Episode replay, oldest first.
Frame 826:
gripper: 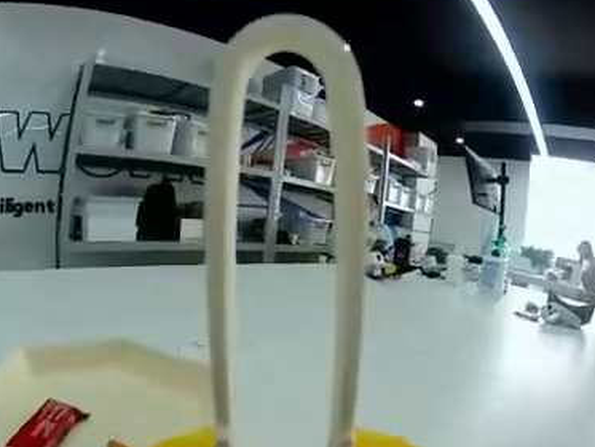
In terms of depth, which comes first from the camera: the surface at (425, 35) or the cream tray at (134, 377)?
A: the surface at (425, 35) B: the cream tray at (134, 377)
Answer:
B
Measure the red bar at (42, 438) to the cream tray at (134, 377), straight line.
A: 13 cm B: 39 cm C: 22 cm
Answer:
A
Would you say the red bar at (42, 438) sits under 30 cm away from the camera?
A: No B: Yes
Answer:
B
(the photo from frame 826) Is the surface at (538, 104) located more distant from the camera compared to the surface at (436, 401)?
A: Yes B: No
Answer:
A
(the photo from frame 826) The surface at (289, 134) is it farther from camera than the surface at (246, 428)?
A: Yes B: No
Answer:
A
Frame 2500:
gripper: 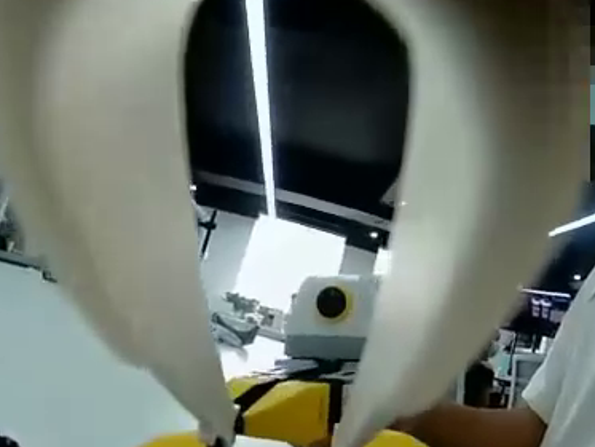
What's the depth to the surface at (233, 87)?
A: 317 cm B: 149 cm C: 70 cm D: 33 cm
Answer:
A
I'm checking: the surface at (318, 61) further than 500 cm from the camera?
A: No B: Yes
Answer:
A
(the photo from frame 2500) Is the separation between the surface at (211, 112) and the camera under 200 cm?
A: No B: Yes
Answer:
A
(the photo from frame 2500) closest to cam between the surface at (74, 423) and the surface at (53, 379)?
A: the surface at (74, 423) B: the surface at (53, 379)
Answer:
A
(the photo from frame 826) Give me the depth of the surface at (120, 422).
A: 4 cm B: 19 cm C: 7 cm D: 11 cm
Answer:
B
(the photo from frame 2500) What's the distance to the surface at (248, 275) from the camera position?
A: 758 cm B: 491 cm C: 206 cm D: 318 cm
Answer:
B
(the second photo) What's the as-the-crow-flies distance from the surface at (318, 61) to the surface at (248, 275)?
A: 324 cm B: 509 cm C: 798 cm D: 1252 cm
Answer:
A
